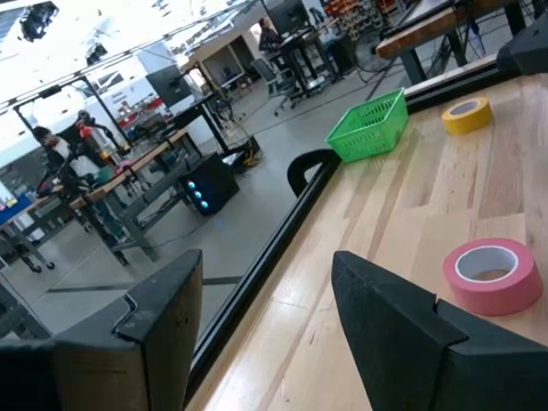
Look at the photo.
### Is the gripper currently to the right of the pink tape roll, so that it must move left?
No

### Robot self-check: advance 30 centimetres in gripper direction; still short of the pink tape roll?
No

